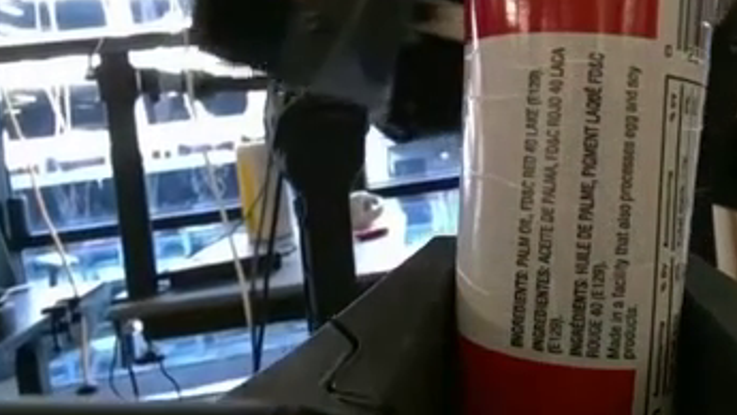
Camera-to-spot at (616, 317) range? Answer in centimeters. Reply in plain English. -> The distance from the camera to the spot at (616, 317) is 7.6 centimetres.
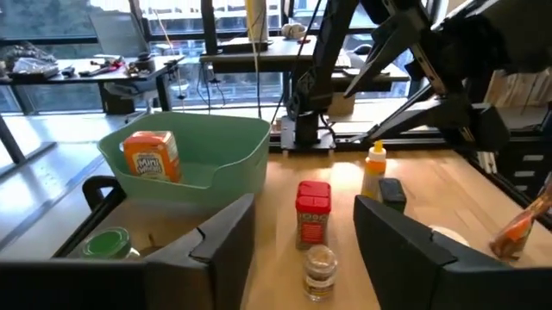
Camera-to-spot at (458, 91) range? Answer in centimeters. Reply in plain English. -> The distance from the camera to the spot at (458, 91) is 25.5 centimetres.
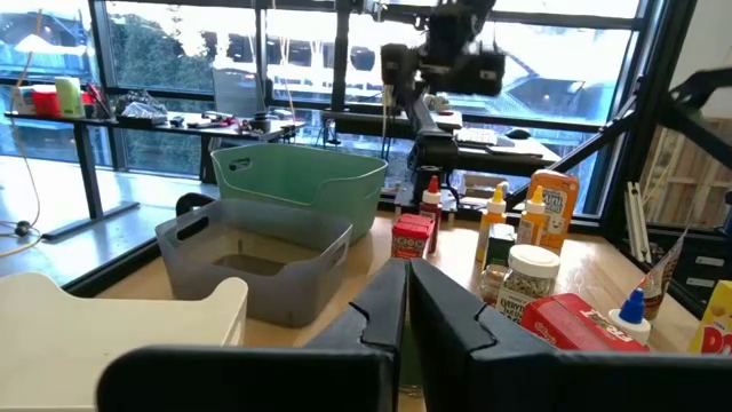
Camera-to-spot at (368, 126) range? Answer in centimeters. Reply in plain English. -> The distance from the camera to the spot at (368, 126) is 121.2 centimetres.
